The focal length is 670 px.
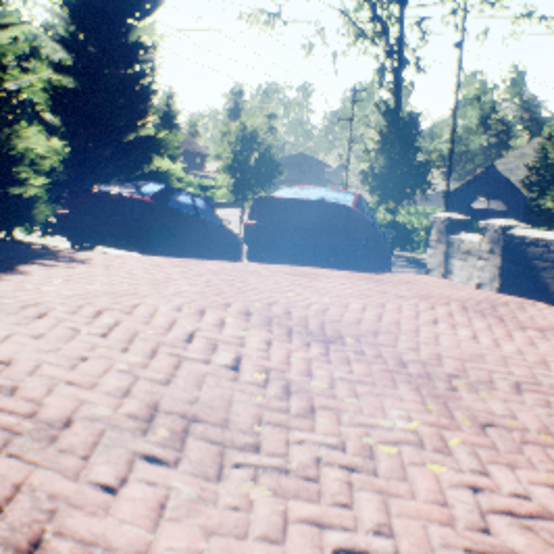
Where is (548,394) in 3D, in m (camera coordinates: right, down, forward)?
(1.86, 0.78, 4.56)

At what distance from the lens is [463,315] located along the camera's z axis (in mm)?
6607

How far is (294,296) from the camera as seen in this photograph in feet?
22.2

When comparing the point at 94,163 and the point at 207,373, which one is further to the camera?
the point at 94,163

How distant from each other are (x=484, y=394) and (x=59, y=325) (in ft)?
9.78

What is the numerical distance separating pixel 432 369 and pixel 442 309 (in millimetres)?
2063

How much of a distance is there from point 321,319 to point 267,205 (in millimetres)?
4937

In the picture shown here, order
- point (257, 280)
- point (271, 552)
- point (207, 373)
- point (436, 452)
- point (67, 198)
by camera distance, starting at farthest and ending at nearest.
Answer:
point (67, 198), point (257, 280), point (207, 373), point (436, 452), point (271, 552)

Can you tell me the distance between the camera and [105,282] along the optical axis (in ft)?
22.4

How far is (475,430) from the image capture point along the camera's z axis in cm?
381

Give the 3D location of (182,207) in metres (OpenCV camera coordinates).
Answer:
(-1.90, -1.48, 13.52)

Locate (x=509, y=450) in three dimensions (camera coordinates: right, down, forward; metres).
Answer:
(1.23, 0.90, 3.58)

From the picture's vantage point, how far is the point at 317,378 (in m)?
4.34

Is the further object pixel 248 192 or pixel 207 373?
pixel 248 192

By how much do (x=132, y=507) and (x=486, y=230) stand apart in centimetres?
680

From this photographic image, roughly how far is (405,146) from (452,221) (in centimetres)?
2198

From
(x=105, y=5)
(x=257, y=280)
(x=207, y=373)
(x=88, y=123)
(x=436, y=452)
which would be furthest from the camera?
(x=88, y=123)

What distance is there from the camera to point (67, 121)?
20.0 meters

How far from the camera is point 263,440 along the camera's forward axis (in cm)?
335

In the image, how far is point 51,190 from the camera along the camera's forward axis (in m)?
19.7

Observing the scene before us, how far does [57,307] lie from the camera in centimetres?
539

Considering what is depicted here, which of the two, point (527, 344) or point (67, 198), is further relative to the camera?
point (67, 198)

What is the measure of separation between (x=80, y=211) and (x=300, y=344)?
8.58 meters
